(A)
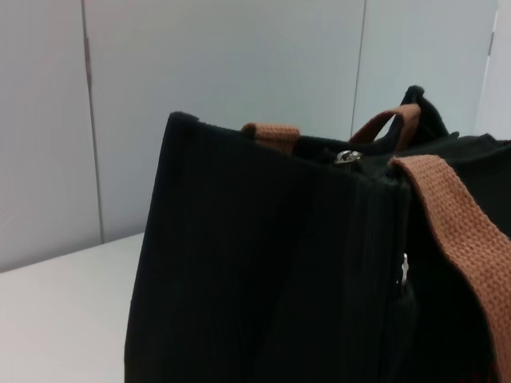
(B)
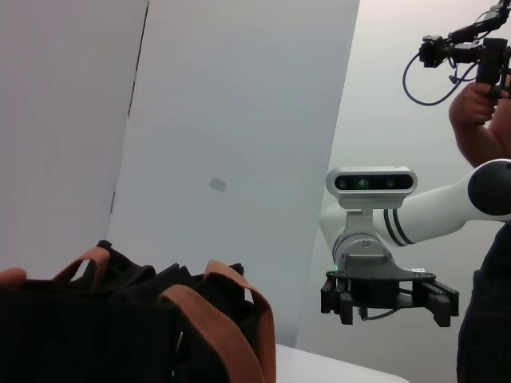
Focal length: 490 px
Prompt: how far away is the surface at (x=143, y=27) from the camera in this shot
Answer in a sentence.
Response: The picture puts the surface at (x=143, y=27) at a depth of 37.7 inches.

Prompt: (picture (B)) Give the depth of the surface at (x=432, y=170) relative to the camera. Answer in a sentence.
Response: From the lens, the surface at (x=432, y=170) is about 65.6 inches away.

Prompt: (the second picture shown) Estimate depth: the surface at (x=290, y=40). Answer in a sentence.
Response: In camera coordinates, the surface at (x=290, y=40) has a depth of 36.4 inches.

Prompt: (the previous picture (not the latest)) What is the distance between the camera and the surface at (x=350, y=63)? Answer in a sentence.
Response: The surface at (x=350, y=63) has a depth from the camera of 27.5 inches.

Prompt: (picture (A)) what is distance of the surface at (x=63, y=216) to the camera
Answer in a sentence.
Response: The surface at (x=63, y=216) is at a depth of 19.2 inches.

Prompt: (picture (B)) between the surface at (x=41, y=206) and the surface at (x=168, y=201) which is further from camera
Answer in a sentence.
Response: Given the surface at (x=41, y=206) and the surface at (x=168, y=201), the farther one from the lens is the surface at (x=168, y=201).

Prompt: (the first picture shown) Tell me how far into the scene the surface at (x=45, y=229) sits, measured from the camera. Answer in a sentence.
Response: The depth at the surface at (x=45, y=229) is 18.9 inches.

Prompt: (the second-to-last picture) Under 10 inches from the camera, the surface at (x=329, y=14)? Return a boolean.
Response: False

